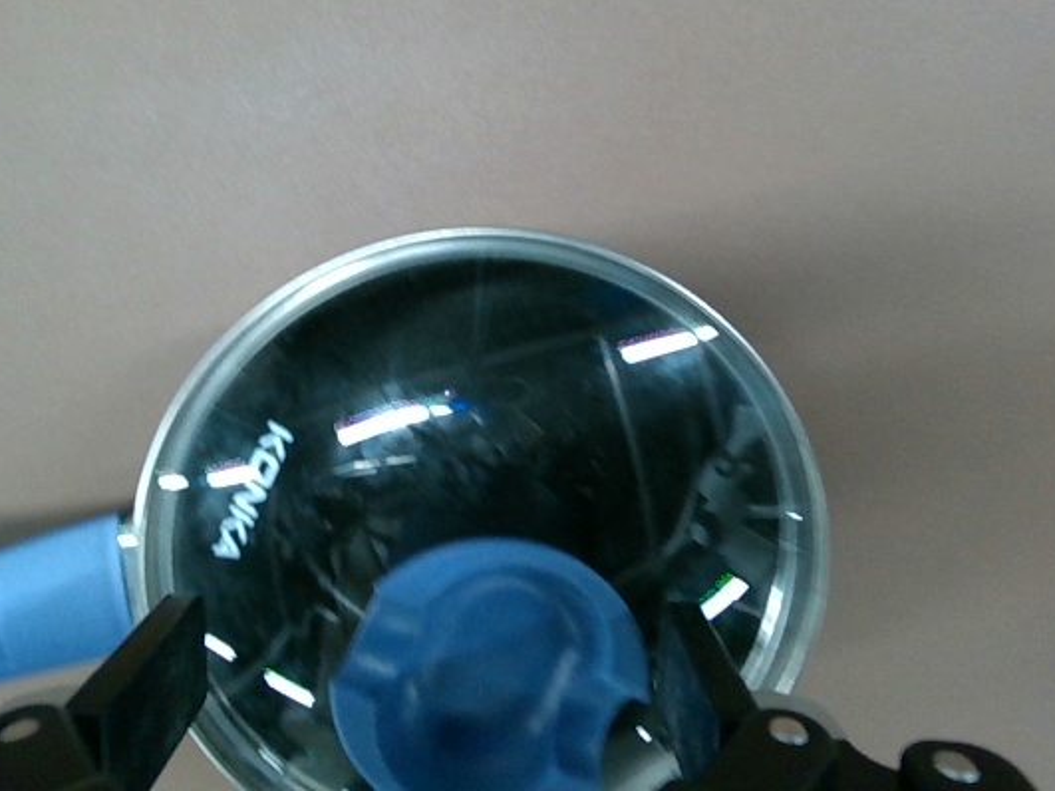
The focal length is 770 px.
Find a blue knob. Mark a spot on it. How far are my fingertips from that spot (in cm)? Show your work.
Where the fingertips would meet: pixel (434, 613), depth ~ 16.4 cm
Blue knob: pixel (487, 674), depth ~ 14.6 cm
Ahead = object depth - fingertip depth = 14.6 - 16.4 = -1.8 cm
Right of the fingertips ~ 1.1 cm
Down from the fingertips ~ 0.5 cm
Straight-line distance = sqrt(ahead**2 + right**2 + down**2) = sqrt((-1.8)**2 + 1.1**2 + 0.5**2) = 2.2 cm
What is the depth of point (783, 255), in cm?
26.2
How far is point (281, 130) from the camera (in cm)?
25.4
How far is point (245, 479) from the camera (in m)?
0.180
